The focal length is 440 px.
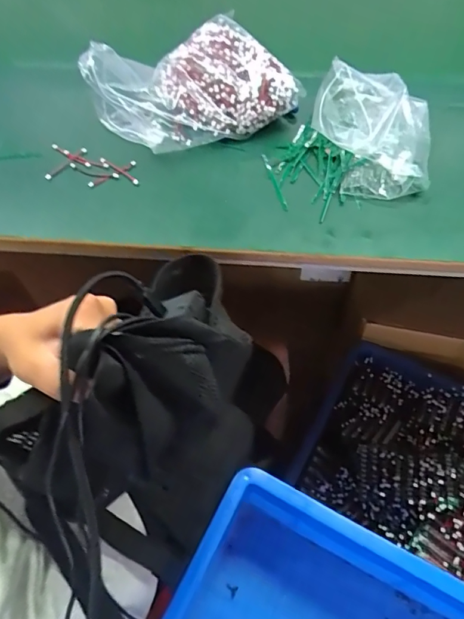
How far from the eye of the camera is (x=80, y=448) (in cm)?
25.5

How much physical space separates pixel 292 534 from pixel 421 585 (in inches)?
6.99

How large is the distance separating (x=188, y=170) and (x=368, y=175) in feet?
0.639

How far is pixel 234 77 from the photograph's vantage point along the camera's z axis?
50.1 cm

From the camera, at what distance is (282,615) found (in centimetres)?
57.9

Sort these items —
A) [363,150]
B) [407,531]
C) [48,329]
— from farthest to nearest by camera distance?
[407,531] > [363,150] > [48,329]

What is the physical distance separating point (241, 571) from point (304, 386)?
35.5 centimetres

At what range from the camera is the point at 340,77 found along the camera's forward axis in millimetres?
511

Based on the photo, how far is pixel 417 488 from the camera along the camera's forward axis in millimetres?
616

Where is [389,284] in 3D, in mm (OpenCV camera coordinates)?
(251, -40, 709)

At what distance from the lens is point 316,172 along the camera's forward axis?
49.1cm

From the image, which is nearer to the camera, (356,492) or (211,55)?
(211,55)

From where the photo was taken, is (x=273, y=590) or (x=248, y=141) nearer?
(x=248, y=141)

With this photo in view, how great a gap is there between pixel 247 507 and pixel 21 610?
349mm

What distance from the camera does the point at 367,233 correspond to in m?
0.436

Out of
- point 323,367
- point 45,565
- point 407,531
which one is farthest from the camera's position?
point 323,367

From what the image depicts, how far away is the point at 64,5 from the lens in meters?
0.807

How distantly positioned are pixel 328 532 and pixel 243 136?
48.0 cm

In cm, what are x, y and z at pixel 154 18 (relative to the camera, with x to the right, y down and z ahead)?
(-14.2, -53.0, 81.0)

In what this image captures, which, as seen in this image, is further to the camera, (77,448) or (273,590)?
(273,590)

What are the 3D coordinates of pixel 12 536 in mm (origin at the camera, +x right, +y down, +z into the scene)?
(-184, 191, 374)

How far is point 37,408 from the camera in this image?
305 mm

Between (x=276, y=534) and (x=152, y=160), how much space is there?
52.4 centimetres
